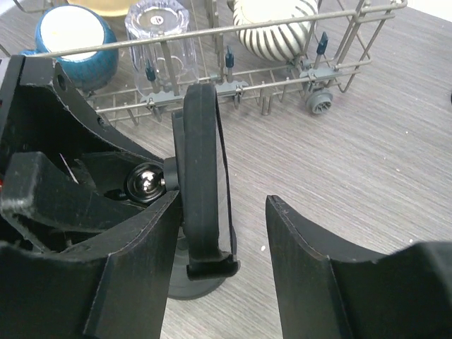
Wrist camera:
Input: i'm wondering: would 10 cm forward take the fingertips past the blue mug seen at (66, 27)?
Output: No.
Input: From the dish rack seen at (314, 73), in which camera directions and by how much does the blue mug seen at (66, 27) lie? Left/right, up/down, forward/back please. Give it in centimetres.
Output: 26.8 cm to the left, 4.1 cm up, 2.2 cm back.
